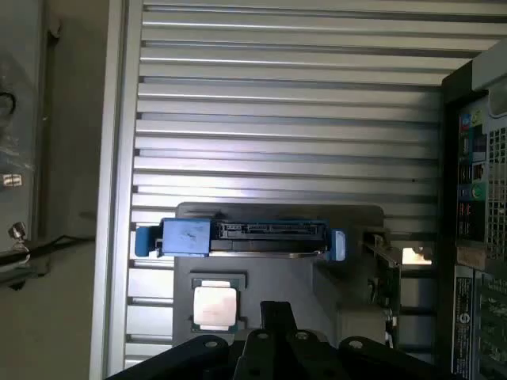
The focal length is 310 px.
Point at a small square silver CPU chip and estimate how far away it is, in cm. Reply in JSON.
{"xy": [215, 305], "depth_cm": 30.4}
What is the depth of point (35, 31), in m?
1.10
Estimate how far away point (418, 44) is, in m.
0.33
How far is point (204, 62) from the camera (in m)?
0.34
